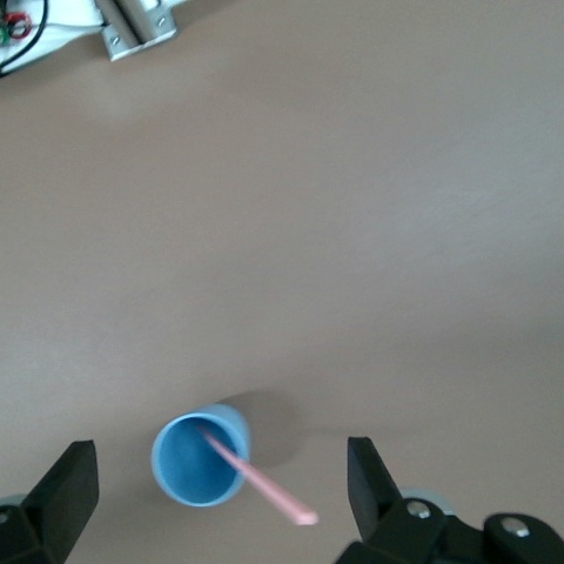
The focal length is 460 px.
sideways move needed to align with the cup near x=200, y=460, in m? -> 0.039 left
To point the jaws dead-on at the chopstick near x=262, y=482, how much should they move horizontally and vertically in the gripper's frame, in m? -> 0.018 right; 0.090 down
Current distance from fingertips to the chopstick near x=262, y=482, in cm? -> 16.1
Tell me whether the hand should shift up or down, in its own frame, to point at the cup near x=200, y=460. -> down
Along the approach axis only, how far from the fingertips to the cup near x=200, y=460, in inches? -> 10.5
